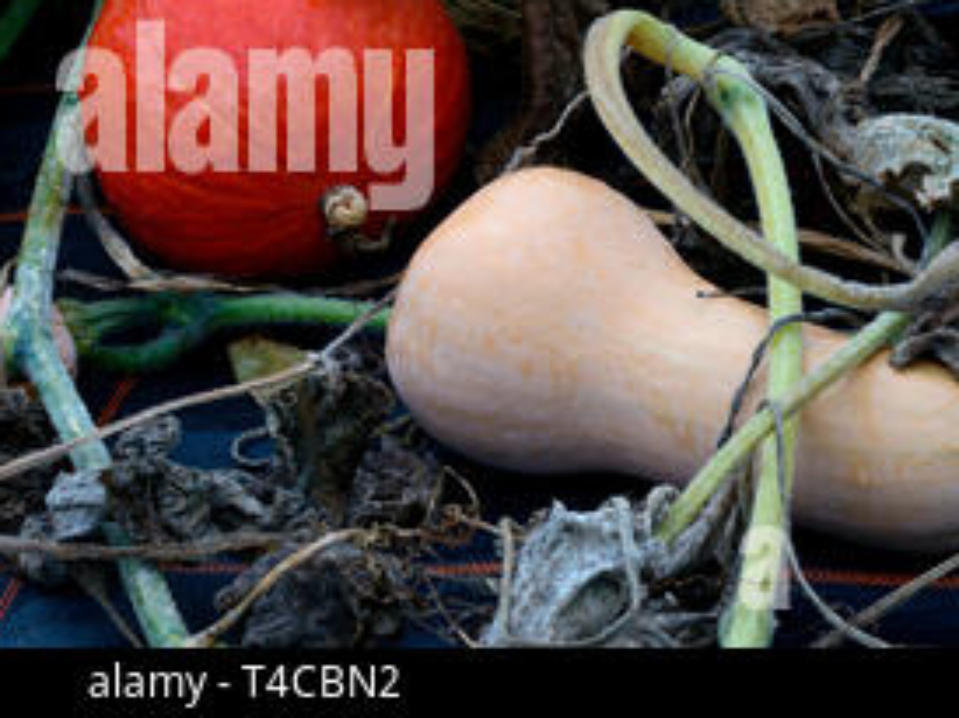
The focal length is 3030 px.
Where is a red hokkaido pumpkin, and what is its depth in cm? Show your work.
Pixel: (267, 99)
Opposite edges: (85, 124), (467, 78)
Span in the image = √((467 − 85)² + (124 − 78)²) = 385 px
True span ≈ 16.8 cm
Distance from the camera = focal length × true span / span in the image = 3030 × 16.8 / 385 = 132.2 cm
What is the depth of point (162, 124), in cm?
132.4
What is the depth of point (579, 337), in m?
1.170
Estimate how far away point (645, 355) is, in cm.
116.5
